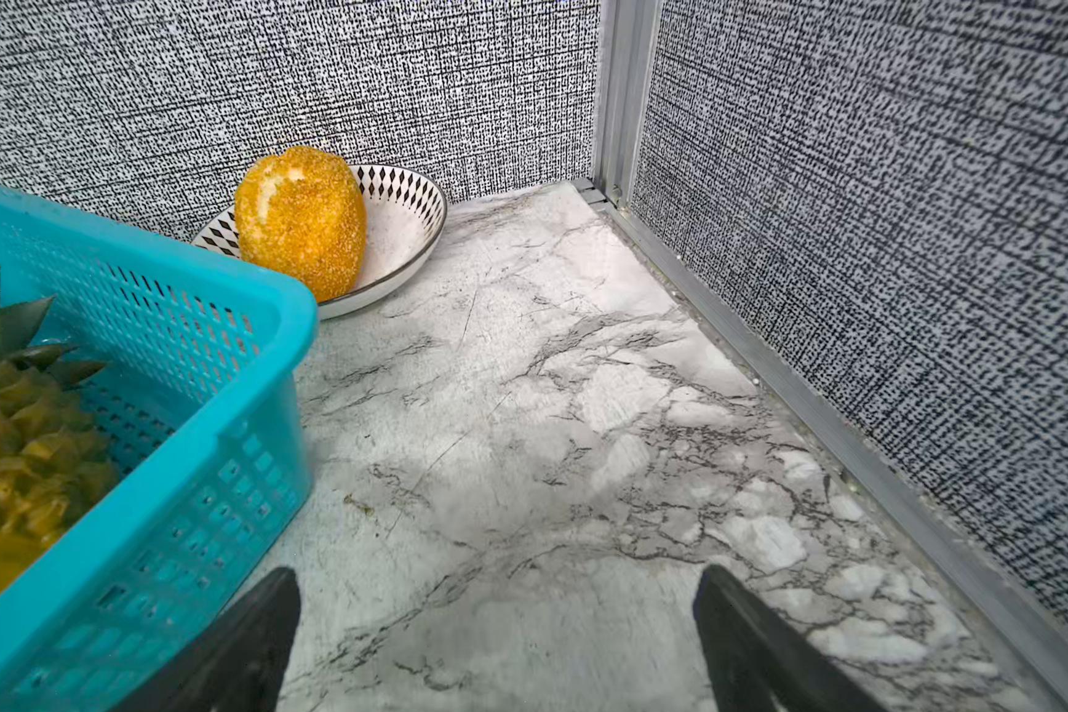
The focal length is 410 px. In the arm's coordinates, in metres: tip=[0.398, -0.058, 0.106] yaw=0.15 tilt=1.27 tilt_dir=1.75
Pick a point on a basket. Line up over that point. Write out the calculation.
Basket: pixel (199, 324)
Spot straight below the gripper: (521, 685)
Offset right in the image: about -0.145 m
Offset up in the image: about 0.117 m
Image right, in the arm's axes = (cos(yaw), sin(yaw)) = (cos(0.15), sin(0.15)) = (0.989, 0.149)
Image up, in the arm's axes = (-sin(yaw), cos(yaw)) = (-0.149, 0.989)
Move = offset right * image right + offset up * image up = -0.145 * (0.989, 0.149) + 0.117 * (-0.149, 0.989) = (-0.161, 0.094) m
Target = tip + move = (0.398, -0.058) + (-0.161, 0.094) = (0.237, 0.036) m
Distance to move = sqrt((-0.161)^2 + 0.094^2) = 0.186 m
Lined up to begin with (within 0.02 m)? 0.186 >= 0.02, so no
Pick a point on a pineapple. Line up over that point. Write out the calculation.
Pineapple: pixel (18, 470)
Spot straight below the gripper: (521, 685)
Offset right in the image: about -0.173 m
Offset up in the image: about 0.044 m
Image right, in the arm's axes = (cos(yaw), sin(yaw)) = (cos(0.15), sin(0.15)) = (0.989, 0.149)
Image up, in the arm's axes = (-sin(yaw), cos(yaw)) = (-0.149, 0.989)
Move = offset right * image right + offset up * image up = -0.173 * (0.989, 0.149) + 0.044 * (-0.149, 0.989) = (-0.178, 0.018) m
Target = tip + move = (0.398, -0.058) + (-0.178, 0.018) = (0.220, -0.040) m
Distance to move = sqrt((-0.178)^2 + 0.018^2) = 0.179 m
Lined up to begin with (within 0.02 m)? 0.179 >= 0.02, so no
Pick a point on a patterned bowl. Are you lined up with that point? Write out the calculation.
Patterned bowl: pixel (404, 198)
Spot straight below the gripper: (521, 685)
Offset right in the image: about -0.093 m
Offset up in the image: about 0.333 m
Image right, in the arm's axes = (cos(yaw), sin(yaw)) = (cos(0.15), sin(0.15)) = (0.989, 0.149)
Image up, in the arm's axes = (-sin(yaw), cos(yaw)) = (-0.149, 0.989)
Move = offset right * image right + offset up * image up = -0.093 * (0.989, 0.149) + 0.333 * (-0.149, 0.989) = (-0.142, 0.315) m
Target = tip + move = (0.398, -0.058) + (-0.142, 0.315) = (0.256, 0.257) m
Distance to move = sqrt((-0.142)^2 + 0.315^2) = 0.346 m
Lined up (within 0.02 m)? 0.346 >= 0.02, so no
